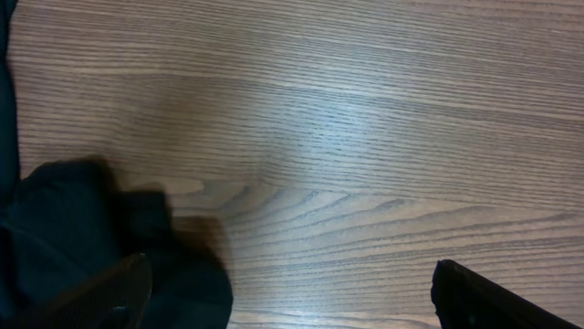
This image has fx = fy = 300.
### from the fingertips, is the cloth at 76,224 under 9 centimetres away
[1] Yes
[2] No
[2] No

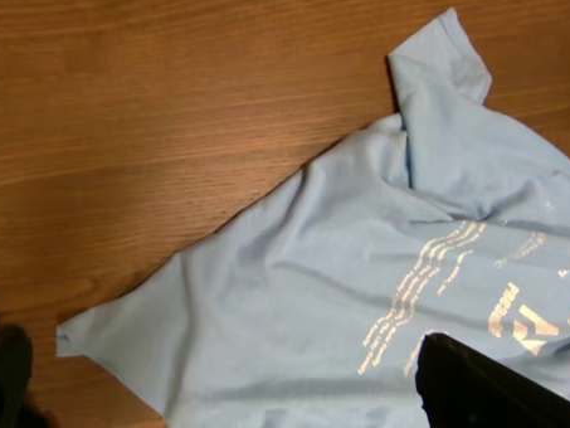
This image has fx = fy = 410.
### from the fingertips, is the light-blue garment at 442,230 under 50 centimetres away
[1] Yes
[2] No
[1] Yes

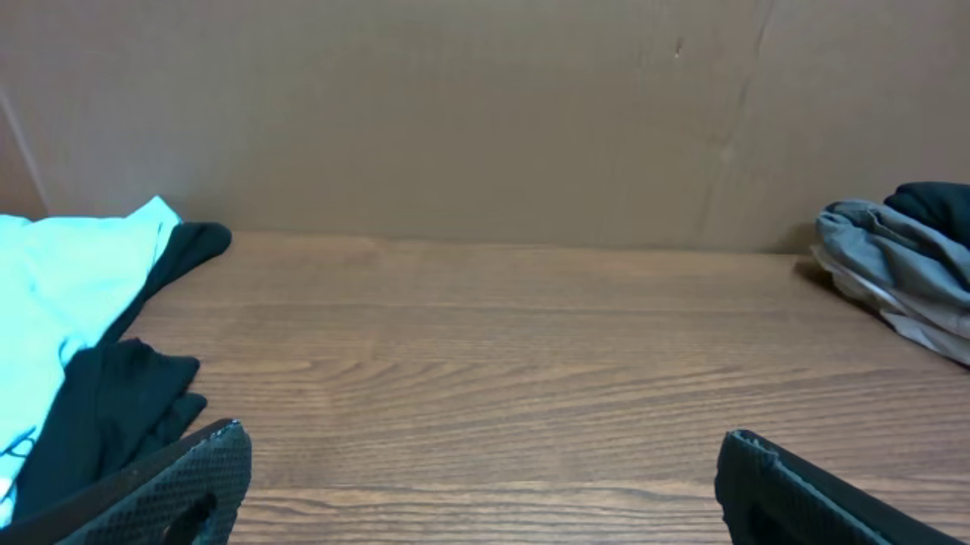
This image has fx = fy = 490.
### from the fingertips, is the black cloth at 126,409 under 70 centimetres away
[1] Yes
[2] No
[1] Yes

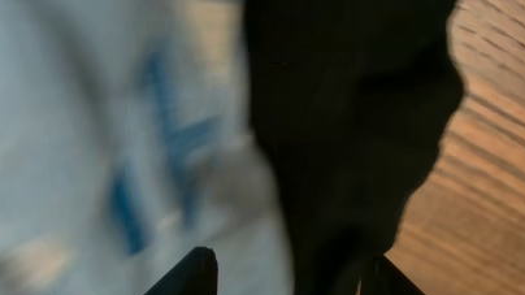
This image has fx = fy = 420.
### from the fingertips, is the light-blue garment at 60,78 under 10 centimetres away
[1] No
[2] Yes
[2] Yes

